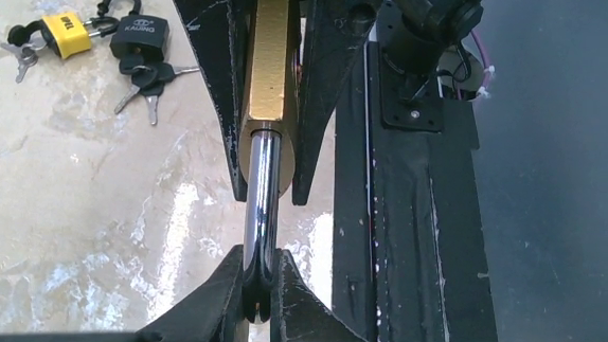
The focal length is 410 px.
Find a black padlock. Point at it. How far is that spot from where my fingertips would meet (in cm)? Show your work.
Where the fingertips would meet: at (261, 255), depth: about 14.8 cm
Black padlock: at (142, 35), depth: about 44.1 cm
Ahead = object depth - fingertip depth = 44.1 - 14.8 = 29.3 cm
Right of the fingertips: about -14.4 cm
Down from the fingertips: about -18.8 cm
Distance = sqrt(ahead^2 + right^2 + down^2) = sqrt(29.3^2 + (-14.4)^2 + (-18.8)^2) = 37.7 cm
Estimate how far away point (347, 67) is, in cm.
12.7
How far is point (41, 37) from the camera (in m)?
0.445
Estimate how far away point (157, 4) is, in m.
0.501
